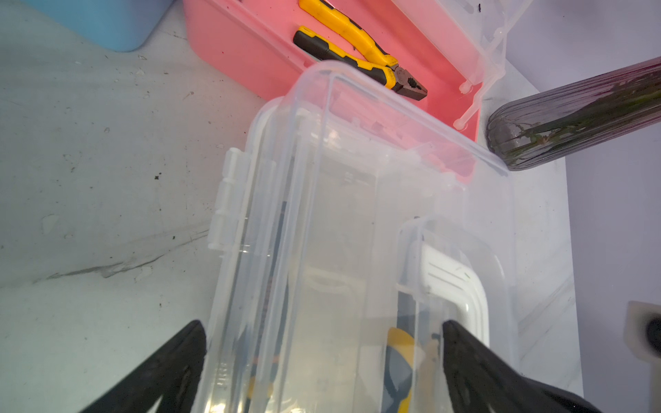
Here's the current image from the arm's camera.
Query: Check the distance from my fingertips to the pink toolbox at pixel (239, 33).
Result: 16.6 cm
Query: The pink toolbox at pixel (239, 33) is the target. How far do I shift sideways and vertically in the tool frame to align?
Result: 5.4 cm left / 11.1 cm up
